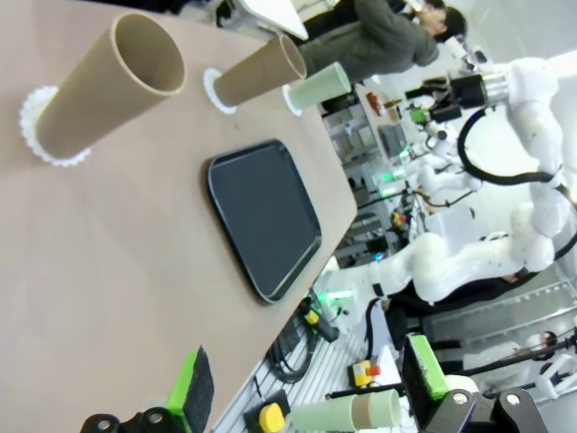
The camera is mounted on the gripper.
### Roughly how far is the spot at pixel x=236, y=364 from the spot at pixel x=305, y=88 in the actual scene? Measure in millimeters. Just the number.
675

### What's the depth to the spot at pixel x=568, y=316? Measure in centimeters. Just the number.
285.8

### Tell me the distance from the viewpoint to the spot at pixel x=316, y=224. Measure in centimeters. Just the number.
80.9

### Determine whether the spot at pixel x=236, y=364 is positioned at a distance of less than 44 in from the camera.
yep

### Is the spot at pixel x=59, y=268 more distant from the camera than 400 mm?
nope

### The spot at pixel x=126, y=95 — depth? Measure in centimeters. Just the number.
24.7

